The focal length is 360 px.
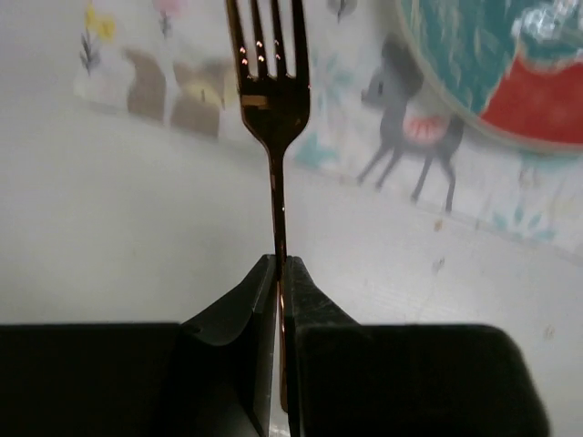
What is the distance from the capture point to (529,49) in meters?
0.195

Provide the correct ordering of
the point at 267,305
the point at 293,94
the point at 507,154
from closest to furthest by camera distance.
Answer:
the point at 267,305
the point at 293,94
the point at 507,154

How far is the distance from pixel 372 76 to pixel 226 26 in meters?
0.096

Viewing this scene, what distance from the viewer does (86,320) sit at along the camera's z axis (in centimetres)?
29.0

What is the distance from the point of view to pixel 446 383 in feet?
0.100

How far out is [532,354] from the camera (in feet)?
0.811

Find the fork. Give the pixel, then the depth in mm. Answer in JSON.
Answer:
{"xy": [270, 100], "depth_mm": 128}

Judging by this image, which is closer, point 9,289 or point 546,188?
point 546,188

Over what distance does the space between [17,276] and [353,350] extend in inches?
13.68

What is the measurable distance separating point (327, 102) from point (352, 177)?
51 mm

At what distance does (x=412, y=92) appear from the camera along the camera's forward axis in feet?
0.708

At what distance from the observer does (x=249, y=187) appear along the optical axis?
9.63 inches

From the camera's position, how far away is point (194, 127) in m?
0.239

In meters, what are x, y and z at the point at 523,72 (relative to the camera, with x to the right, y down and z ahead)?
(0.128, -0.084, 0.196)

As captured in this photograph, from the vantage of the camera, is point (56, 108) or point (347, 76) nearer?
point (347, 76)

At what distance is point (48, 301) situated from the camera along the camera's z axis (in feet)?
0.955

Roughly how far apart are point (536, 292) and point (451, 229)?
7.2cm

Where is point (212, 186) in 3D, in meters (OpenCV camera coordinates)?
(-0.057, -0.026, 0.248)
